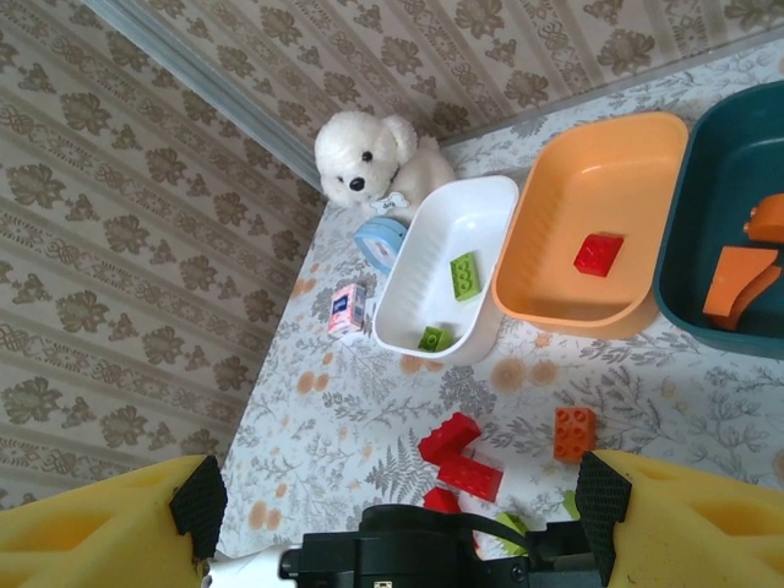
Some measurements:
Drawing a vertical divider line midway between the orange lego at (766, 226) and the red lego at (597, 254), which side of it is the red lego at (597, 254) on, right or left?
(A) right
(B) left

(B)

If this shot were printed on clear film and looked at from the back, would the orange lego at (766, 226) appear on the left or right of the red lego at (597, 254)?
(A) left
(B) right

(A)

